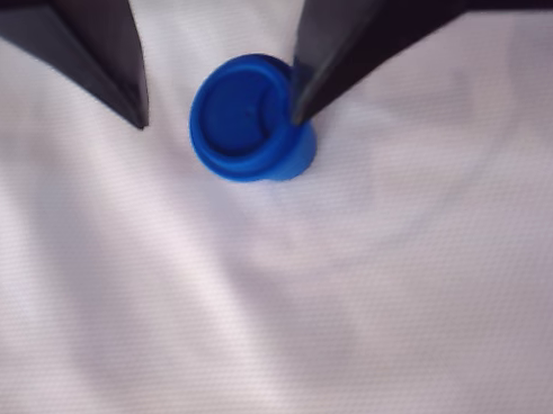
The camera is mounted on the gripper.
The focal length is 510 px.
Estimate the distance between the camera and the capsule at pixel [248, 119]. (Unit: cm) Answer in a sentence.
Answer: The distance between the lens and the capsule at pixel [248, 119] is 14.7 cm.
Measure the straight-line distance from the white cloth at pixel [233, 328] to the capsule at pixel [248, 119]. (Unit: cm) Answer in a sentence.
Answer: In the real scene, the white cloth at pixel [233, 328] and the capsule at pixel [248, 119] are separated by 7.2 cm, point to point.
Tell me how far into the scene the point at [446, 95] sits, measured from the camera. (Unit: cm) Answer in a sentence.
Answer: The point at [446, 95] has a depth from the camera of 18.3 cm.
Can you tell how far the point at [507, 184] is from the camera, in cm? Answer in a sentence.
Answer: Looking through the camera, the point at [507, 184] is about 17.3 cm away.
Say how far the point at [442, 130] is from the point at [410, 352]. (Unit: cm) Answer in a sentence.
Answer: The segment joining the point at [442, 130] and the point at [410, 352] has a length of 7.5 cm.
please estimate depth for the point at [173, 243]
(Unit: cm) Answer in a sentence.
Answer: From where the picture was taken, the point at [173, 243] is about 18.3 cm away.
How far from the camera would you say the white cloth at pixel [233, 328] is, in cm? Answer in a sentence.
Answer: Looking through the camera, the white cloth at pixel [233, 328] is about 17.3 cm away.
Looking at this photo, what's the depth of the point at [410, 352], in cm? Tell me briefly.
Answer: The point at [410, 352] sits 16.3 cm from the camera.
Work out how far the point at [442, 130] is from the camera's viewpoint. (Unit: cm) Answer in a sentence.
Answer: Measured from the camera, the point at [442, 130] is 18.0 cm away.
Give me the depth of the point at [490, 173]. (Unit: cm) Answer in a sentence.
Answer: From where the picture was taken, the point at [490, 173] is about 17.4 cm away.
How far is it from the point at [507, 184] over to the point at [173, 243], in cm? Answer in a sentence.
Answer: Going straight from the point at [507, 184] to the point at [173, 243] covers 11.5 cm.
